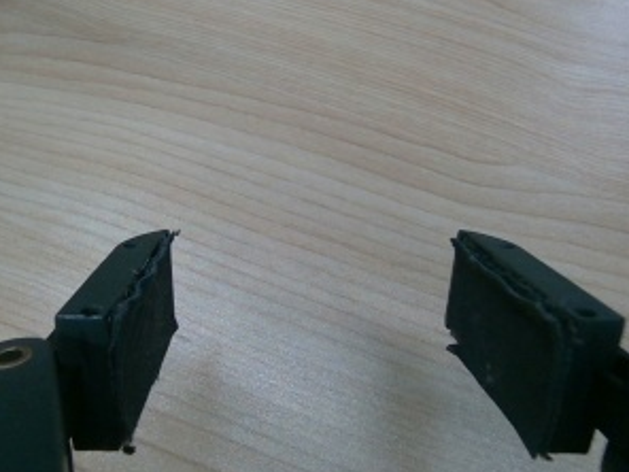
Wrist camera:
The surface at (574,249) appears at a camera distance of 14.7 centimetres.
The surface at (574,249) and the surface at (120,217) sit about 14.1 centimetres from each other.
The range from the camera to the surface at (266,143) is 16.2 centimetres.
